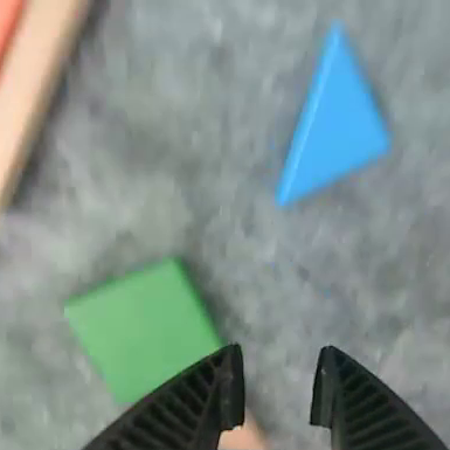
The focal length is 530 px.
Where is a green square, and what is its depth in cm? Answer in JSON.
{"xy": [144, 326], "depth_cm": 14.8}
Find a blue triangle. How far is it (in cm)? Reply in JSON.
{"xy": [336, 122], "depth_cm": 13.2}
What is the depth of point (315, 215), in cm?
14.9
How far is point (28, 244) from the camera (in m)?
0.148
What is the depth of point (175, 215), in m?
0.147
